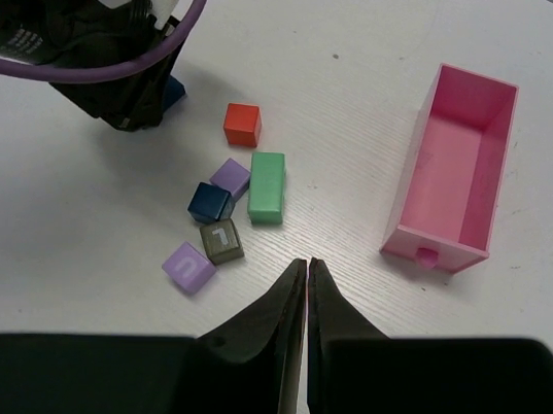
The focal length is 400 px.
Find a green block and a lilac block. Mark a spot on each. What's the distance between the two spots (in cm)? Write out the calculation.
Green block: pixel (265, 198), depth ≈ 35.6 cm
Lilac block: pixel (186, 267), depth ≈ 33.4 cm
Difference in the image plane ≈ 8.5 cm
Depth difference = 35.6 - 33.4 = 2.2 cm
Distance = sqrt(difference in the image plane^2 + depth difference^2) = sqrt(8.5^2 + 2.2^2) = 8.8 cm
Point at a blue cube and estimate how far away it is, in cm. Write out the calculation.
Location: (212, 205)
Edge pixels: (193, 198), (230, 214)
Apparent size = sqrt((230 - 193)^2 + (214 - 198)^2) = 40 px
True size ≈ 3.5 cm
Depth = focal length * true size / apparent size = 400 * 3.5 / 40 = 35.0 cm
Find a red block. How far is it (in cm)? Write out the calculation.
Location: (241, 126)
Edge pixels: (240, 144), (245, 106)
Apparent size = sqrt((245 - 240)^2 + (144 - 106)^2) = 38 px
True size ≈ 3.7 cm
Depth = focal length * true size / apparent size = 400 * 3.7 / 38 = 38.9 cm
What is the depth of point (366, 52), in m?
0.448
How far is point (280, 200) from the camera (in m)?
0.358
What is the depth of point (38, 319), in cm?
34.3
